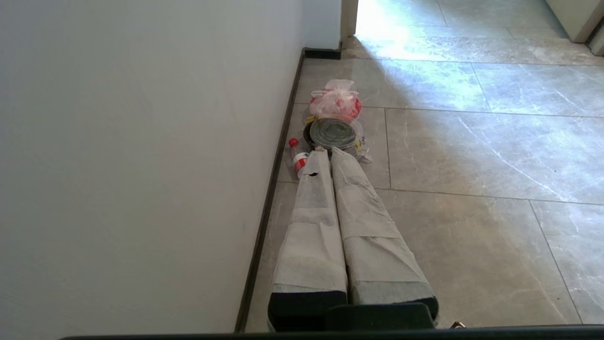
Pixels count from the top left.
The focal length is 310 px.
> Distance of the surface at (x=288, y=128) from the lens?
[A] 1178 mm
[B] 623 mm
A
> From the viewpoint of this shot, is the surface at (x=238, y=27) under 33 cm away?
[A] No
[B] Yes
A
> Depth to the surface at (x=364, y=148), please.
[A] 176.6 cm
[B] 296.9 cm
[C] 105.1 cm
C
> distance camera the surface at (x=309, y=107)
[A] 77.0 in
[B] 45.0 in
B
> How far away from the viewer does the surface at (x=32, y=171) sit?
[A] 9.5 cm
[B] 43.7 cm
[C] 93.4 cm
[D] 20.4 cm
D
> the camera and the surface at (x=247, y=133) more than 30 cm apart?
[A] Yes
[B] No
A
